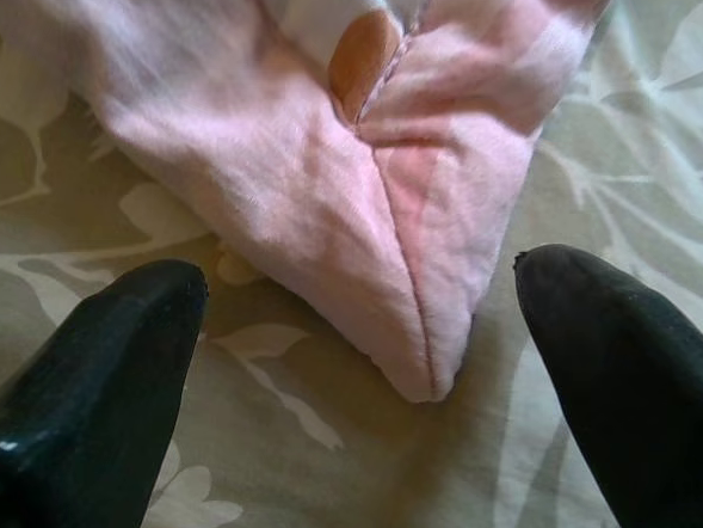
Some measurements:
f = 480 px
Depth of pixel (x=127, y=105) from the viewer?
10 cm

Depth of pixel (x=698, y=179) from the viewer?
13 cm

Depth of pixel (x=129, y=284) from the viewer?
8 cm

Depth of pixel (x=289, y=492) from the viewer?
13 cm

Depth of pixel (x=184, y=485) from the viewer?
13 cm

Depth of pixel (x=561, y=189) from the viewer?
13 cm

